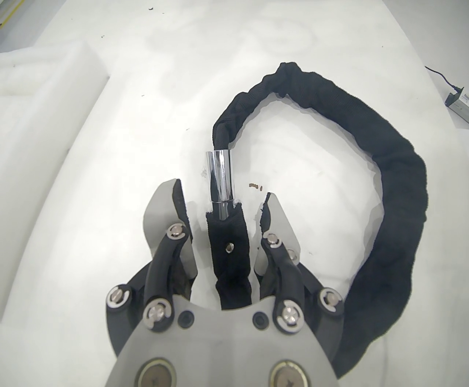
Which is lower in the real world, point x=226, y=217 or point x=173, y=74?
point x=173, y=74
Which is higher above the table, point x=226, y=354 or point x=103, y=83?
point x=226, y=354
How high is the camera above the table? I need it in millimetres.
144
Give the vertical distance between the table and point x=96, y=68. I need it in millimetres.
18
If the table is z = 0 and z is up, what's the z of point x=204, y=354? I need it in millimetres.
83
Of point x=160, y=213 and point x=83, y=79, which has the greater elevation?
point x=160, y=213
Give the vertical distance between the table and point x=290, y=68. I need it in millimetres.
25
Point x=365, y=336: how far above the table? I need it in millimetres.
26
